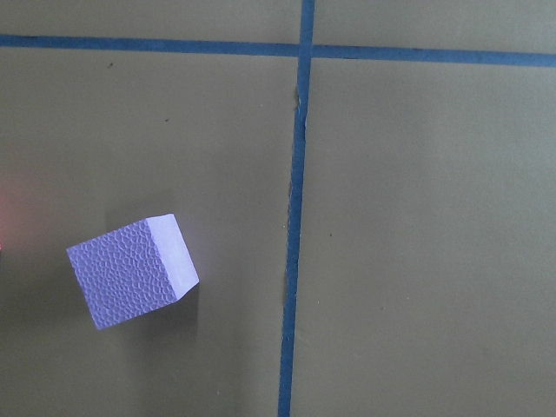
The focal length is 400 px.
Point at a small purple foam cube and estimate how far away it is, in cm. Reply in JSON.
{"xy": [134, 269], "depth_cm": 27.7}
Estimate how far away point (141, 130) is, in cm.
33.4
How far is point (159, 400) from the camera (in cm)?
33.9
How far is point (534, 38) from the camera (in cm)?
32.0
